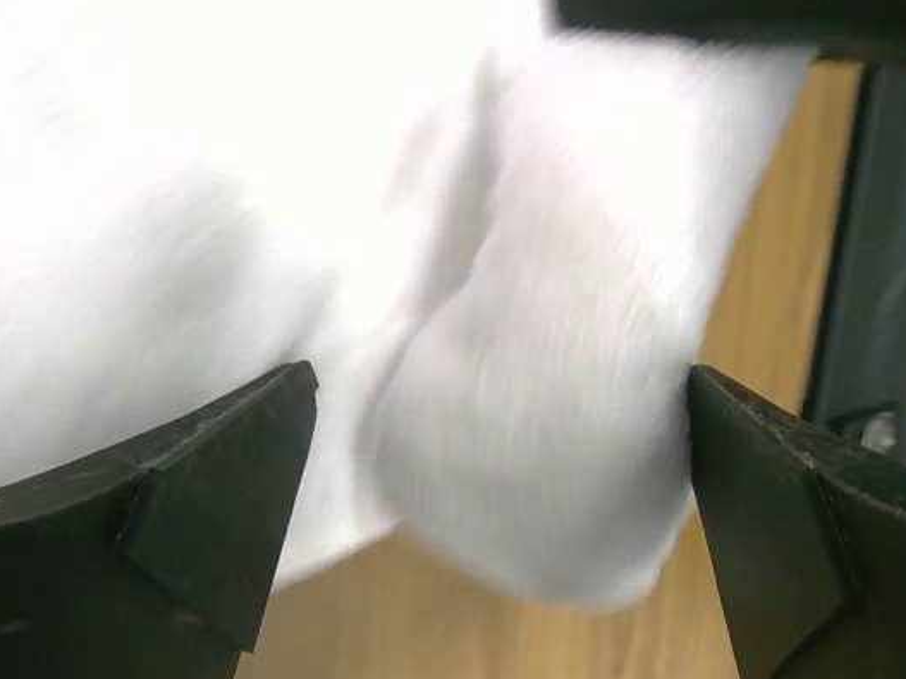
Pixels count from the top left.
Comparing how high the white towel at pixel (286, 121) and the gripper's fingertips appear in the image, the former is higher.
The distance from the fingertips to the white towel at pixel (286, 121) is 0.07 meters.
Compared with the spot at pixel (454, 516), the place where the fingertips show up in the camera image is higher.
